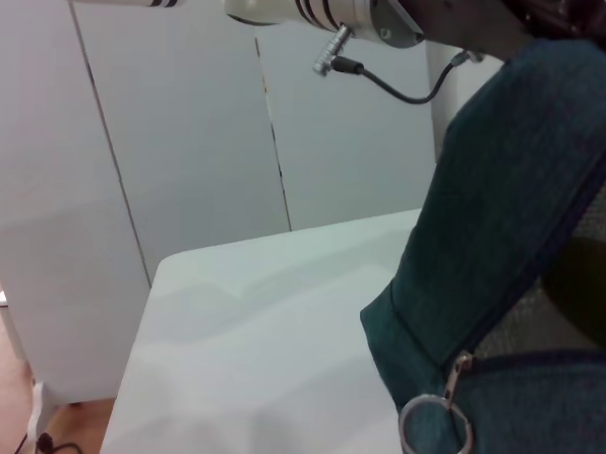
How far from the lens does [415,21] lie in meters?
0.346

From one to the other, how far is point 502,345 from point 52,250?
1416mm

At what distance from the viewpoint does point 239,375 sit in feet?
1.542

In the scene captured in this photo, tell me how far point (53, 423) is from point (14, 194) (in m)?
0.701

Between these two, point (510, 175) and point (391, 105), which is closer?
point (510, 175)

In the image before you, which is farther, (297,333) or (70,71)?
(70,71)

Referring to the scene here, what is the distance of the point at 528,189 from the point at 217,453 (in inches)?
10.60

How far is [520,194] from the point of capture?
227mm

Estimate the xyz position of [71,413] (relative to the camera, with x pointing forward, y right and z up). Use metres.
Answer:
(1.779, -0.656, -0.532)

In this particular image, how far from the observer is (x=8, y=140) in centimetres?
140.4

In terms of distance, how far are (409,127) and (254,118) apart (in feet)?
1.187

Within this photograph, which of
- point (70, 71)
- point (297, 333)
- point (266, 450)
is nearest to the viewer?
point (266, 450)

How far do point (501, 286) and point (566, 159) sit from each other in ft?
0.186

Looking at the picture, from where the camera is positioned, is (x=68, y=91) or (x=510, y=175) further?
(x=68, y=91)

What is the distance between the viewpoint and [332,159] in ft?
4.851

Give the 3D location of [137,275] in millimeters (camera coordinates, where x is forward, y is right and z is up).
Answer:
(1534, -407, -121)

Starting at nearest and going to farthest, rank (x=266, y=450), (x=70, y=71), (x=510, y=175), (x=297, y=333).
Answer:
(x=510, y=175), (x=266, y=450), (x=297, y=333), (x=70, y=71)

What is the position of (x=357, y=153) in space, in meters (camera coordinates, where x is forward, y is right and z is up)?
(1.469, 0.130, 0.175)

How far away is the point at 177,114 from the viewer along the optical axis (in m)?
1.425

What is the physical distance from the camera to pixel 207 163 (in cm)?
147.2

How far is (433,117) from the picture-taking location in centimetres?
143.8

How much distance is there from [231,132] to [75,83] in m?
0.349

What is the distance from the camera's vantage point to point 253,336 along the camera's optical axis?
1.707 ft
